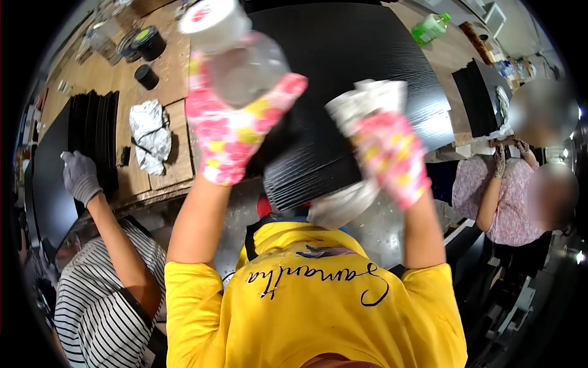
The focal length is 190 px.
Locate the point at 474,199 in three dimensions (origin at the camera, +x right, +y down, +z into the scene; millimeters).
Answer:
(784, 35, 579)

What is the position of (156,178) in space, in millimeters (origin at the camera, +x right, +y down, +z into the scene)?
(-347, -32, 357)

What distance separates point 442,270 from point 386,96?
300 mm

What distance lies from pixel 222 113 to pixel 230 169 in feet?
0.21

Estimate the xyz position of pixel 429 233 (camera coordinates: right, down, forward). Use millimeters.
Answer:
(207, 67, 246)

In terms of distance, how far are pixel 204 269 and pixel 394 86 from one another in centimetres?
40.9

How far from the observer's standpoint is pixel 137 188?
1.143ft

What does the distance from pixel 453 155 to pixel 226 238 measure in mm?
2037

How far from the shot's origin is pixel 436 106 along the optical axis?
0.29 meters

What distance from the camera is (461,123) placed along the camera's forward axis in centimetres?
51.7

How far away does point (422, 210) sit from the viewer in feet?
0.73

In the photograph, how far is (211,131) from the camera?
0.467 ft

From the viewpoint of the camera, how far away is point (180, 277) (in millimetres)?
203

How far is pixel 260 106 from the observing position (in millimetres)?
132

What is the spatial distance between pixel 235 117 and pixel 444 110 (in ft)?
1.39

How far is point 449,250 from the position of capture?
1305mm

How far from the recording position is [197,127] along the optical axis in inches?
5.49
